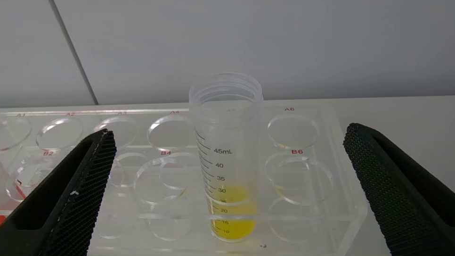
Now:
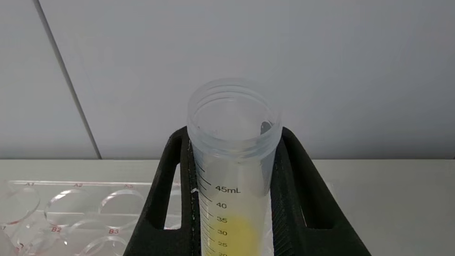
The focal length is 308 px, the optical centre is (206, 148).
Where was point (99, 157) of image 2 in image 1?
[96, 102]
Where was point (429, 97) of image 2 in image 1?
[443, 25]
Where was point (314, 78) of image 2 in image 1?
[318, 5]
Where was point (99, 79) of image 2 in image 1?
[90, 14]
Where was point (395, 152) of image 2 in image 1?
[404, 90]
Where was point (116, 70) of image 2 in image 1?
[107, 2]
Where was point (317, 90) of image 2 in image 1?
[321, 20]
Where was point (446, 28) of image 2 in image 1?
out of view
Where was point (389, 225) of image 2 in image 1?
hidden
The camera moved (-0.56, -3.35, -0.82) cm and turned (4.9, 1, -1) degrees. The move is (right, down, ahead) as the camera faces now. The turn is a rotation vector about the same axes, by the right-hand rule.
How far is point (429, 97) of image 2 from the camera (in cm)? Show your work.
Same point in image 1: (443, 25)
Lens distortion: small
With the camera's turn undone = (443, 25) rotated by (-4.9, -1, 1) degrees = (430, 60)
Disparity in y = 60 - 97 = -37 px
Pixels from centre = 60 - 148 = -88 px
Depth = (focal length × move down - pixels from centre × move ahead) / disparity = (308 × (-3.35) - (-88) × (-0.82)) / (-37) = (-1031.8 - 72.16) / (-37) = -1103.96 / (-37) = 29.8 cm
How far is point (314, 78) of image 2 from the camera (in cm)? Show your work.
Same point in image 1: (318, 5)
Lens distortion: small
With the camera's turn undone = (318, 5) rotated by (-4.9, -1, 1) degrees = (310, 38)
Disparity in y = 38 - 78 = -40 px
Pixels from centre = 38 - 148 = -110 px
Depth = (focal length × move down - pixels from centre × move ahead) / disparity = (308 × (-3.35) - (-110) × (-0.82)) / (-40) = (-1031.8 - 90.2) / (-40) = -1122 / (-40) = 28.1 cm
